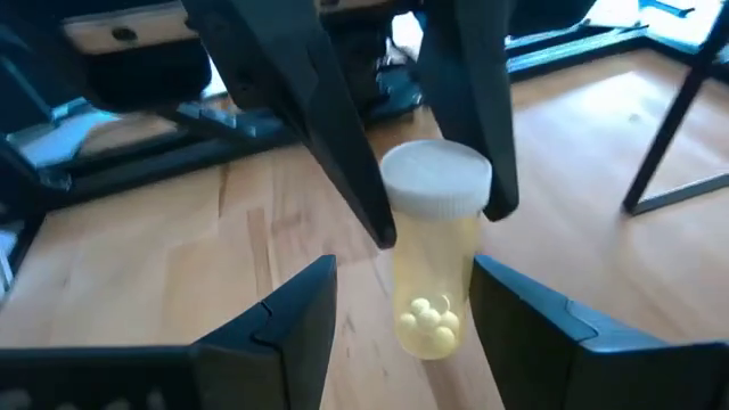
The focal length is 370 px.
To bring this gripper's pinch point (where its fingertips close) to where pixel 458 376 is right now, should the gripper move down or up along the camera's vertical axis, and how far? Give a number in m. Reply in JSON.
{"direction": "down", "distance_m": 0.085}

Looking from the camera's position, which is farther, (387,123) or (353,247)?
(387,123)

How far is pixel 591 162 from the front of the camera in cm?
33.2

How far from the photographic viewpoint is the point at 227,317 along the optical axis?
27.3 cm

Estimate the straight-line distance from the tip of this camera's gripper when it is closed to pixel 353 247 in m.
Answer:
0.195

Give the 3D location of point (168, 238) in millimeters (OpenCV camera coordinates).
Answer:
(-187, 31, 338)

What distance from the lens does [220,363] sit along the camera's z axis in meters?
0.038

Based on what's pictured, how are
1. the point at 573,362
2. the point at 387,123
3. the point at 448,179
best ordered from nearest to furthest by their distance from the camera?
the point at 573,362, the point at 448,179, the point at 387,123

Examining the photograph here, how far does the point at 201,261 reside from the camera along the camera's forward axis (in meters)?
0.313

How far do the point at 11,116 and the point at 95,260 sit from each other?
15.3cm

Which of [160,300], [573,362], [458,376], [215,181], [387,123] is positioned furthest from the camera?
[387,123]

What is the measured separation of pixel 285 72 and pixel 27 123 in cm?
41.3

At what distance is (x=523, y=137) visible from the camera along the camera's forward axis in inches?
14.51

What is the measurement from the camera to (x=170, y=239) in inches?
13.23

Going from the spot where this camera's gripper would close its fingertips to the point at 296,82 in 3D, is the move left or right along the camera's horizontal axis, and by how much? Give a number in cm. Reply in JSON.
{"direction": "left", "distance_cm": 2.7}

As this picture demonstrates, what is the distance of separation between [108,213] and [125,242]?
0.187 ft

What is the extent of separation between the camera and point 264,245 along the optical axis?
31.6 cm

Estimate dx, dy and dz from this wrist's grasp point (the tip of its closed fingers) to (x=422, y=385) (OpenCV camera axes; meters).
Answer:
(0.020, 0.091, 0.112)

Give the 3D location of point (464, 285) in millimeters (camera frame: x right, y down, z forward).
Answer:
(26, 23, 105)

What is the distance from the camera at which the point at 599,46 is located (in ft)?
1.455

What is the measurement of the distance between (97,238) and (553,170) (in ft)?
1.418

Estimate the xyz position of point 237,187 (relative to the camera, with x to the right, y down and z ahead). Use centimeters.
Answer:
(-13.6, -1.8, 37.5)

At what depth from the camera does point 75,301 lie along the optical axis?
0.301 m

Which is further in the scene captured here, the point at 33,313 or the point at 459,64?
the point at 33,313

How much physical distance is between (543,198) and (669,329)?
12.4 cm

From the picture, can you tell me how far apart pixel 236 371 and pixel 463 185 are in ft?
0.210

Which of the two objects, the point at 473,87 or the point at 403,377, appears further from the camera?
the point at 403,377
